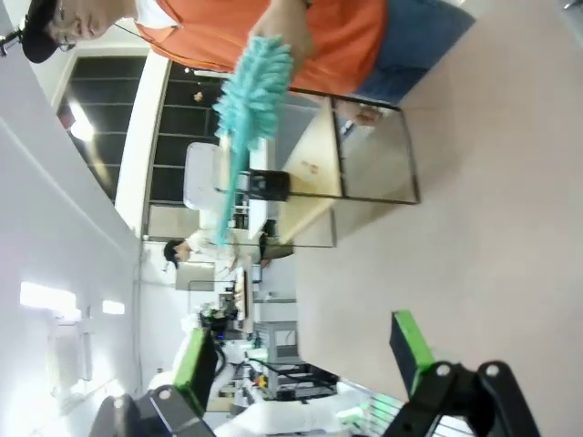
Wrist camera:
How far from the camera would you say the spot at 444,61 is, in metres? 0.529 metres
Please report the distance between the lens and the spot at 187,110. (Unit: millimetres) 5161 millimetres
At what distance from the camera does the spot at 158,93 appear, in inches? 197.6 inches
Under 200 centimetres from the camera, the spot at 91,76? no
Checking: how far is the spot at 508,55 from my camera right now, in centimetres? 35.4 centimetres
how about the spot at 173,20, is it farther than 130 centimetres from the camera no
